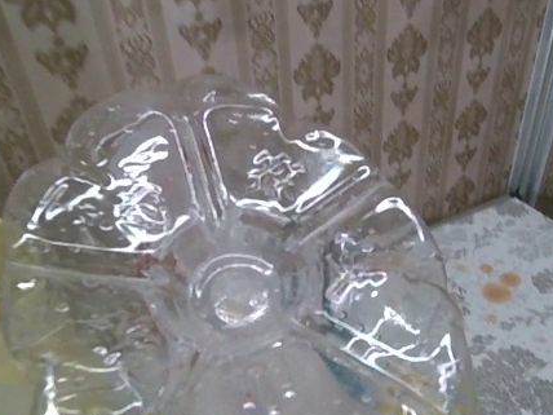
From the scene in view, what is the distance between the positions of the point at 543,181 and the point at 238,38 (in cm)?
63.8

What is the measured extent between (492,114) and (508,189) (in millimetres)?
186

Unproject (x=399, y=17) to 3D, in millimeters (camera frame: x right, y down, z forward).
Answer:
(159, -243, 659)

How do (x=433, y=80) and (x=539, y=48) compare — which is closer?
(x=433, y=80)

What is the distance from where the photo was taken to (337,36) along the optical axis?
63.2 centimetres

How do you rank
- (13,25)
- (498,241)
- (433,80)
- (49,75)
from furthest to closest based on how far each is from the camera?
1. (498,241)
2. (433,80)
3. (49,75)
4. (13,25)

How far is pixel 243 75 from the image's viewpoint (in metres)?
0.600

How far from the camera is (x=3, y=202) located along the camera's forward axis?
54.1cm

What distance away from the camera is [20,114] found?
512mm

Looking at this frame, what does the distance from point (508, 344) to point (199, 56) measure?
1.677ft

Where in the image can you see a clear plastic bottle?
(233, 325)

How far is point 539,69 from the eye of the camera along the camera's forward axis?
0.814 meters

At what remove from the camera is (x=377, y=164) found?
0.761 meters

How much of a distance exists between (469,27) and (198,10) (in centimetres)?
39.9

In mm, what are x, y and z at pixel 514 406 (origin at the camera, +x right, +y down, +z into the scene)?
(271, 226, 541)

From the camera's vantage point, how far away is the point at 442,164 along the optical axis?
32.51 inches

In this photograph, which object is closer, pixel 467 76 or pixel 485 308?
pixel 485 308

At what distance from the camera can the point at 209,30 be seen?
55.9 cm
